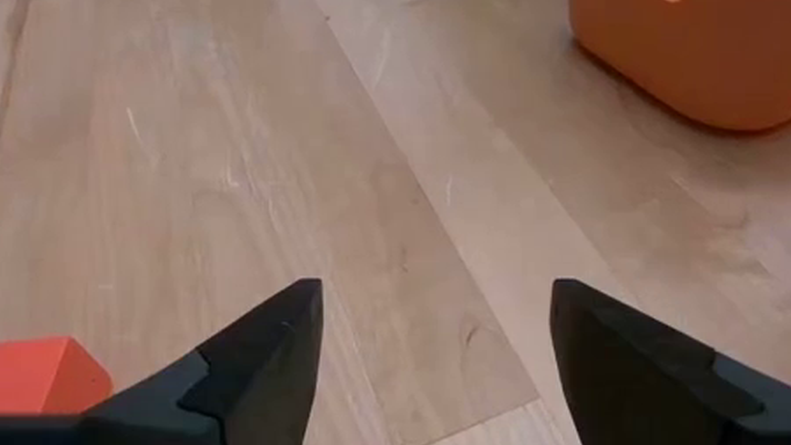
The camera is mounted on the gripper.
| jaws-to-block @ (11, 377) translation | left 11.9 centimetres, down 4.9 centimetres, forward 4.0 centimetres |
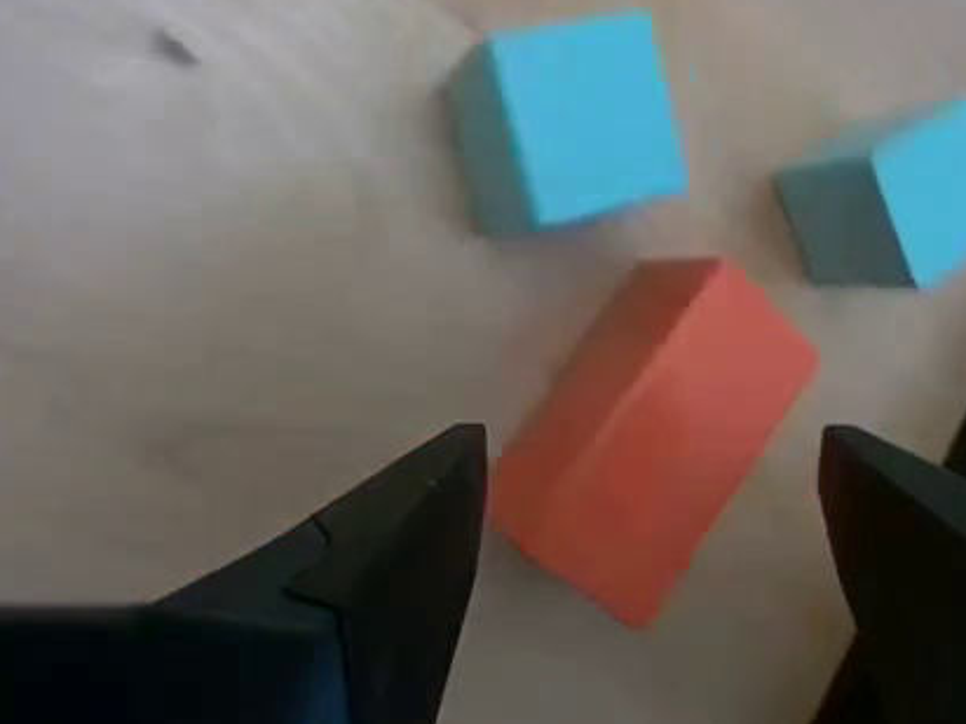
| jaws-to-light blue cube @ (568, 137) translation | left 1.3 centimetres, up 4.1 centimetres, forward 2.3 centimetres |
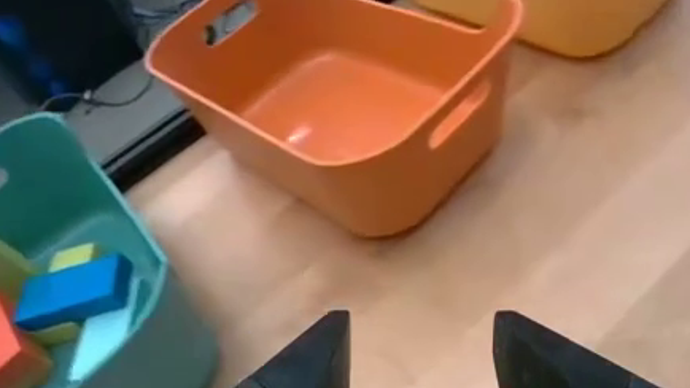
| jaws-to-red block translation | left 20.0 centimetres, down 9.2 centimetres, forward 13.2 centimetres |
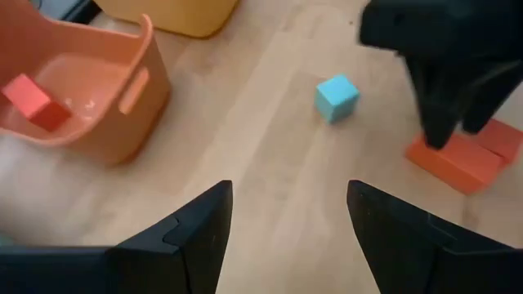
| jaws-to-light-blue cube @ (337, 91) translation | right 5.8 centimetres, up 2.2 centimetres, forward 15.6 centimetres |
